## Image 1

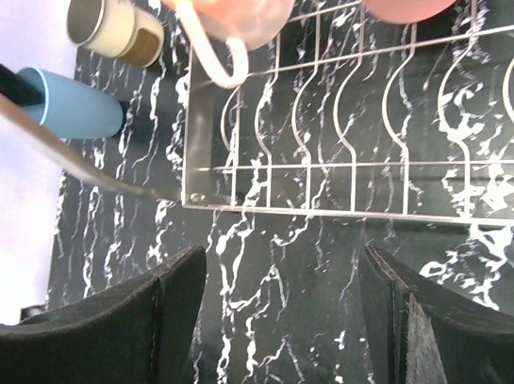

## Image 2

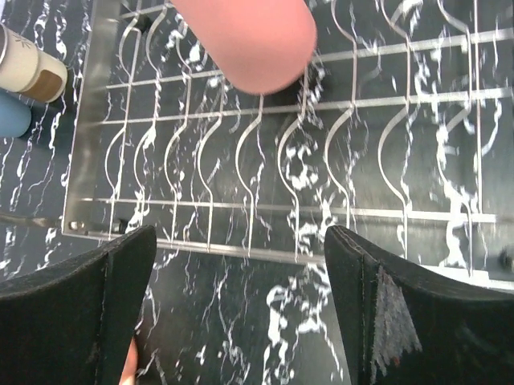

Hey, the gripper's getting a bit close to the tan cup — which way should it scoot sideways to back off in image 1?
right
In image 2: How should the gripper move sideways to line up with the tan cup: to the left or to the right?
left
